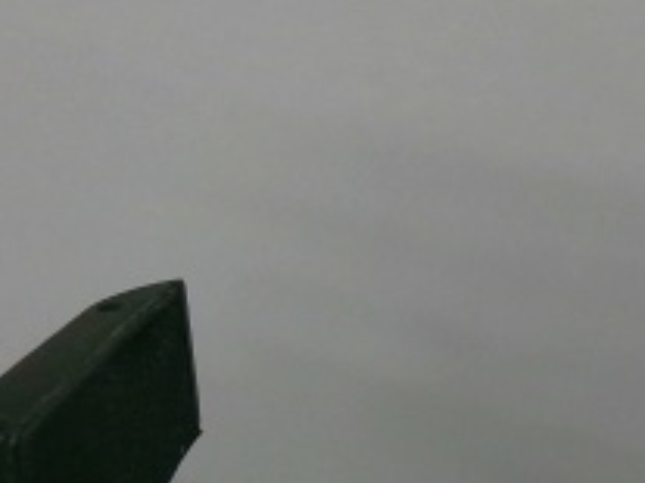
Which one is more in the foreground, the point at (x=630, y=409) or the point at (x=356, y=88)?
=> The point at (x=630, y=409).
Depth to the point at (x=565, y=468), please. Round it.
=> 13 centimetres.
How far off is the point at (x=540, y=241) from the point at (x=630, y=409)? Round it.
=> 5 centimetres.
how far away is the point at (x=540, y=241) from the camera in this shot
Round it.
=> 17 centimetres.
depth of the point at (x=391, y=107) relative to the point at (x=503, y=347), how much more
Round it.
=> 5 centimetres.
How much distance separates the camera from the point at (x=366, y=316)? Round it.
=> 16 centimetres.
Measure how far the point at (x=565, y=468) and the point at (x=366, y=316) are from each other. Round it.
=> 6 centimetres.
